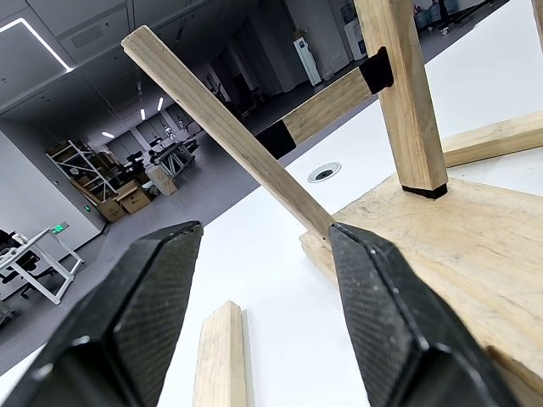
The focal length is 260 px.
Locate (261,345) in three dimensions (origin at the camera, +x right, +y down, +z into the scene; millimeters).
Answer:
(-8, 109, 218)

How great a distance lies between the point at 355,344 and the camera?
0.077m

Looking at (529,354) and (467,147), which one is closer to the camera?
(529,354)

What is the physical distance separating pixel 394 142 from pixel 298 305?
0.553 ft

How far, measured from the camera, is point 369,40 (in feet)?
0.664

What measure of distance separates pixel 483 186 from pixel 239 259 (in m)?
0.266

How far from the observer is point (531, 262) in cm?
14.0

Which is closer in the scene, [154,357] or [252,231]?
[154,357]

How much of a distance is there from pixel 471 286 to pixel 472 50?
0.651 m

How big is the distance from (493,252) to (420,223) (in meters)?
0.053

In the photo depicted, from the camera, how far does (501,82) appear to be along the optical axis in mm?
374

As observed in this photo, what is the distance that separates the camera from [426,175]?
0.213 meters

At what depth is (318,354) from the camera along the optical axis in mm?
187

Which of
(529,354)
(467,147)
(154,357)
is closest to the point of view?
(154,357)

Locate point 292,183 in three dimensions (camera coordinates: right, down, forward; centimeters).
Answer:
(1.6, -2.5, 19.3)

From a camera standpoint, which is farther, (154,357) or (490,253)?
(490,253)

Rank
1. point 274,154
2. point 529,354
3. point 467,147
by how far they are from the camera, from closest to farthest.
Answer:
1. point 529,354
2. point 274,154
3. point 467,147

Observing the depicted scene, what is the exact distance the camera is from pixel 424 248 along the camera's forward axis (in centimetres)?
18.2

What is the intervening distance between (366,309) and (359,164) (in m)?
0.360

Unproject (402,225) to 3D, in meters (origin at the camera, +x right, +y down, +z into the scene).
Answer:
(0.107, 0.007, 0.210)

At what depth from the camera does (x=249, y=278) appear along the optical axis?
30.0 cm

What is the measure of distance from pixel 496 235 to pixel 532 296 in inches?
1.89

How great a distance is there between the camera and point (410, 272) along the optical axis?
0.204 ft
